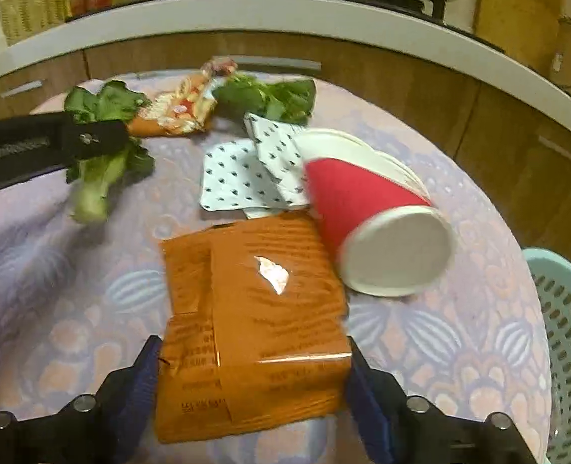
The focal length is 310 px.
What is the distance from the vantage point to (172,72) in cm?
33.6

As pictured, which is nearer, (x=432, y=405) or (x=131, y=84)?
(x=432, y=405)

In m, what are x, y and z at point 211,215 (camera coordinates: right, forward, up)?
(-0.041, 0.168, 0.009)

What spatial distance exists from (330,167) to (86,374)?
0.457 ft

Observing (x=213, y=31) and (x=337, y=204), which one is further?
(x=213, y=31)

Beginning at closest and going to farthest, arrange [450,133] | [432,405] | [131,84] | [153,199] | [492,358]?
[432,405], [492,358], [153,199], [131,84], [450,133]

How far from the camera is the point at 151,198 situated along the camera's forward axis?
0.175 meters

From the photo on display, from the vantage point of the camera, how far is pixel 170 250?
0.138m

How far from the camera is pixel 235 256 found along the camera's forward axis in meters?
0.124

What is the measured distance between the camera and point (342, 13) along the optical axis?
12.05 inches

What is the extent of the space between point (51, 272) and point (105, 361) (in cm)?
6.7

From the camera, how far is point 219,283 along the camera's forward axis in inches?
4.46

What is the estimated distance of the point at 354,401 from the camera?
91mm

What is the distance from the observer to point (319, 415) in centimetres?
10.1

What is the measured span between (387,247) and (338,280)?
0.97 inches

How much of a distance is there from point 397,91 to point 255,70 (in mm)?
194

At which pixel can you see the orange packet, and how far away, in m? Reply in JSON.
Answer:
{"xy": [254, 328], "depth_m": 0.101}

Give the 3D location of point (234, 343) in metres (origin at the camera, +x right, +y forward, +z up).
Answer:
(-0.017, 0.096, -0.037)
